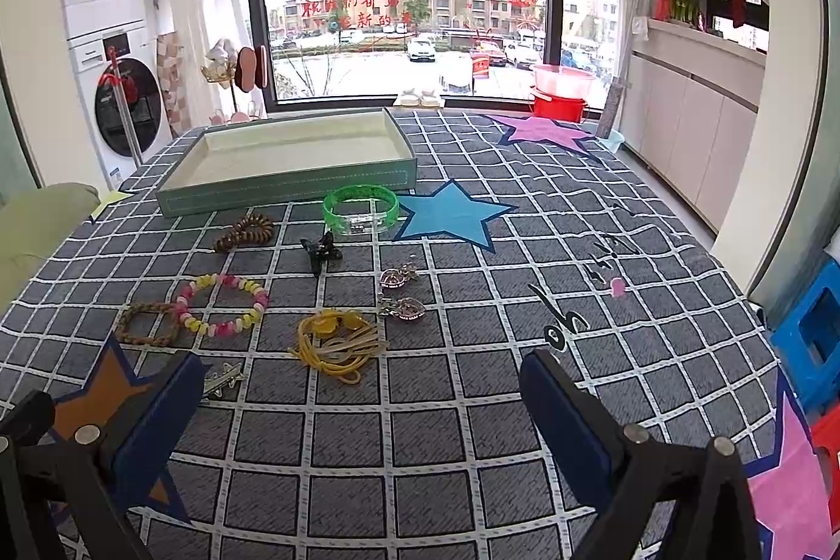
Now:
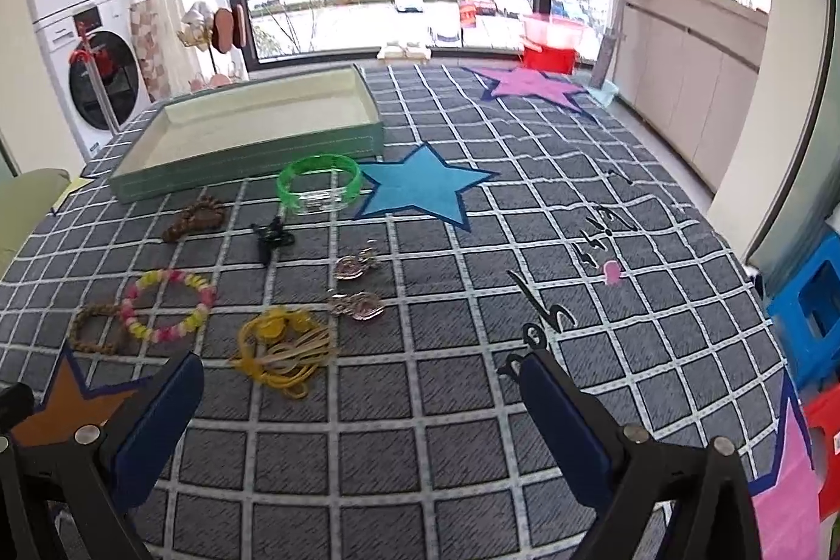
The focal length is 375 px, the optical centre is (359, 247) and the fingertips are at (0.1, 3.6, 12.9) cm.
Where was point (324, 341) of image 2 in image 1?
[374, 336]
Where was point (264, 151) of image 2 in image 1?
[307, 179]
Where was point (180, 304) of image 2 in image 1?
[234, 305]
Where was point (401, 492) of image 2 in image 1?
[448, 462]
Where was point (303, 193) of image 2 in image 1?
[348, 216]
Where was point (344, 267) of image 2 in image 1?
[388, 278]
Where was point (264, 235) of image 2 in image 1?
[315, 249]
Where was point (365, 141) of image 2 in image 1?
[400, 175]
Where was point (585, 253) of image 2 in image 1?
[594, 272]
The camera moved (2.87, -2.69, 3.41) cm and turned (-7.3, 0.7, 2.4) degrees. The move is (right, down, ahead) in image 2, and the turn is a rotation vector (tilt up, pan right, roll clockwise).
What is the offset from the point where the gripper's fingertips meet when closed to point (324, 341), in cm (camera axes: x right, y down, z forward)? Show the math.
Same point in image 1: (374, 336)
Lens distortion: small
Corrected for the turn = (374, 336) rotated by (7.3, -0.7, -2.4) degrees = (372, 286)
Parallax in y = 286 - 341 = -55 px
Pixels from centre = 286 - 247 = 39 px
Depth = (focal length * move down - pixels from centre * move ahead) / parallax = (375 * (-2.69) - 39 * 3.41) / (-55) = (-1008.75 - 132.99) / (-55) = -1141.74 / (-55) = 20.8 cm
Right of the camera = (x - centre x) * depth / focal length = (324 - 359) * 20.8 / 375 = -1.9 cm
Down from the camera = (y - centre y) * depth / focal length = (341 - 247) * 20.8 / 375 = 5.2 cm
Offset = (right, down, depth) - fingertips = (-1.9, 5.2, 20.8) - (0.1, 3.6, 12.9) = (-2.0, 1.6, 7.9) cm
Would the fingertips close on that exact spot? no
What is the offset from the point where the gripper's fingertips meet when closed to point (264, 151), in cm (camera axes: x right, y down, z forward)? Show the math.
Same point in image 1: (307, 179)
Lens distortion: too large to triangulate
Depth: about 33.5 cm
Right of the camera: about -8.9 cm
Down from the camera: about -9.0 cm
Offset = (right, down, depth) - fingertips = (-8.9, -9.0, 33.5) - (0.1, 3.6, 12.9) = (-9.0, -12.6, 20.6) cm
Would the fingertips close on that exact spot? no
